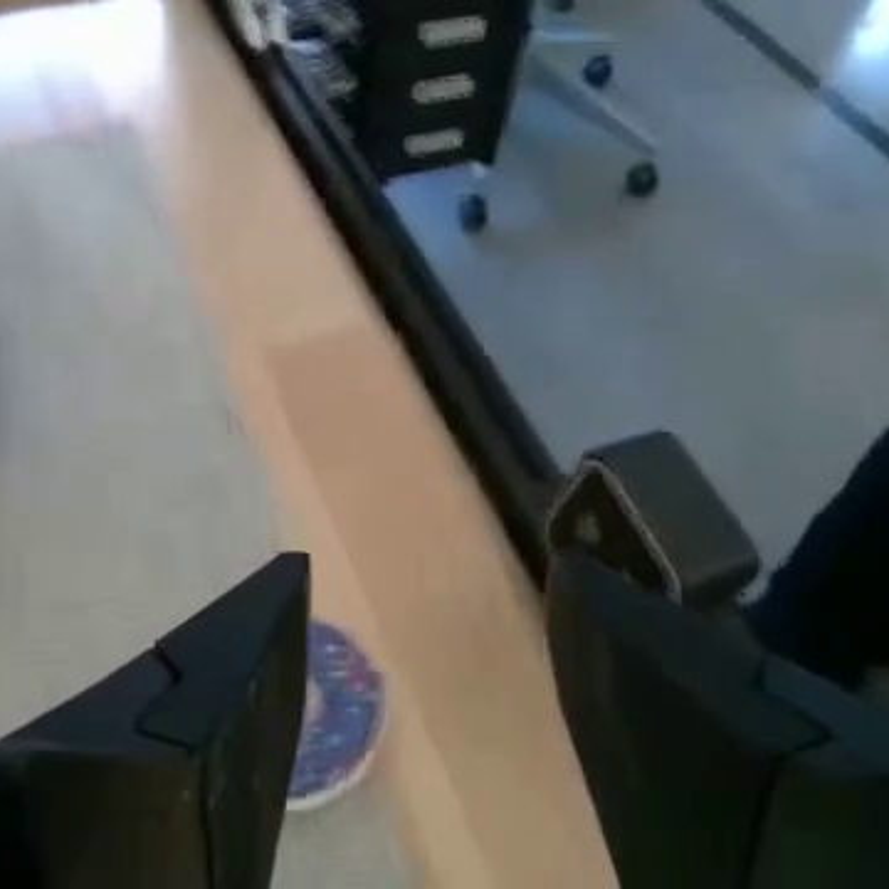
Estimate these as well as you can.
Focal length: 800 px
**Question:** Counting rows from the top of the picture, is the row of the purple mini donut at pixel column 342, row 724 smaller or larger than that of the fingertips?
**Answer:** larger

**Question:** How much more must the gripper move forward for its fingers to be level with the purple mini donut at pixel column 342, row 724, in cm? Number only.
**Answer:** 8.1

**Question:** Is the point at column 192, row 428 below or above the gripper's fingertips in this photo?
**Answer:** above

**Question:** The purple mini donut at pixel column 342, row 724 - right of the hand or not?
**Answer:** no

